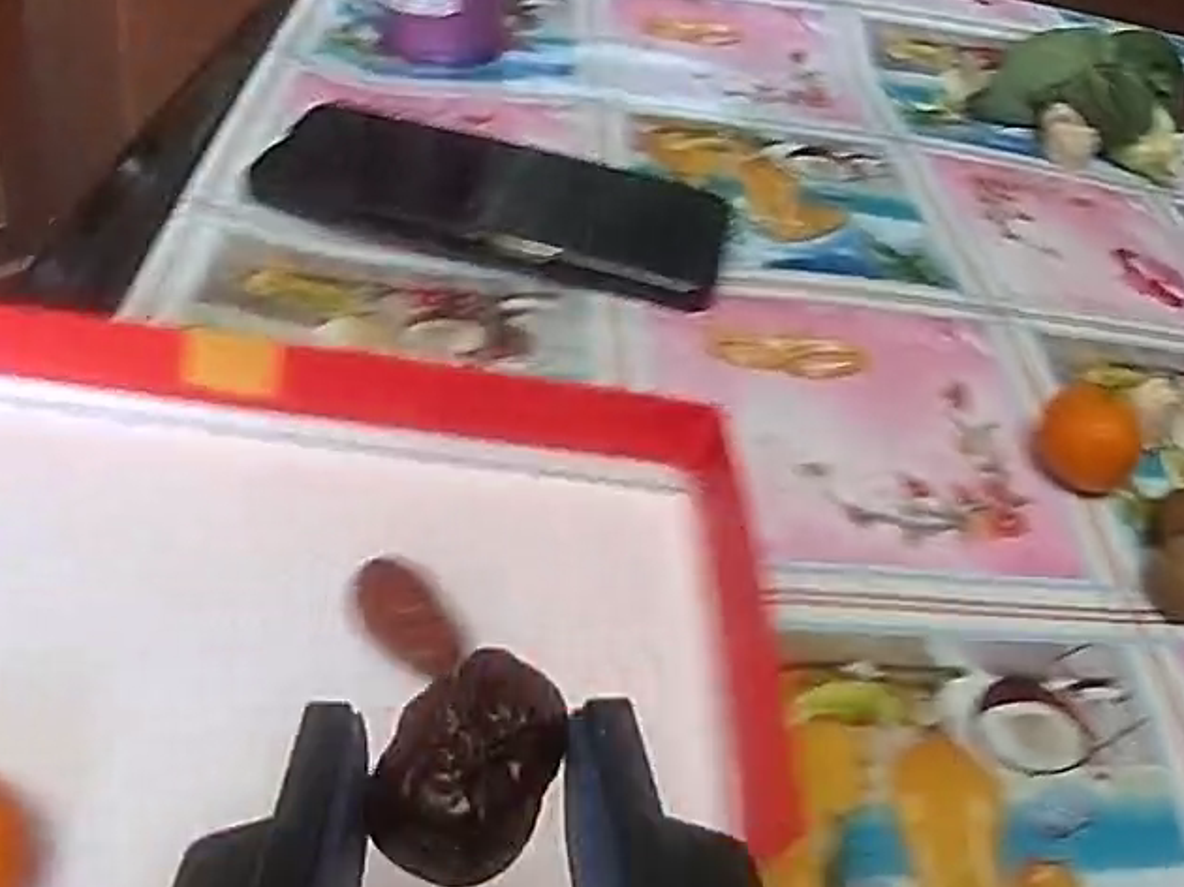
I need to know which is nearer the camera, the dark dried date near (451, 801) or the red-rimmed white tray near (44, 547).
The nearer one is the dark dried date.

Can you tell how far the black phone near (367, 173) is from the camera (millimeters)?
It's about 407 millimeters away.

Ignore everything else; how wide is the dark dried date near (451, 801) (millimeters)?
Maybe 17 millimeters.

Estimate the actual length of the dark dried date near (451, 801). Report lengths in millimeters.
Somewhere around 26 millimeters.

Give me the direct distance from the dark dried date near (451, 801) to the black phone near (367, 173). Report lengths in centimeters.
Looks like 32.3 centimeters.

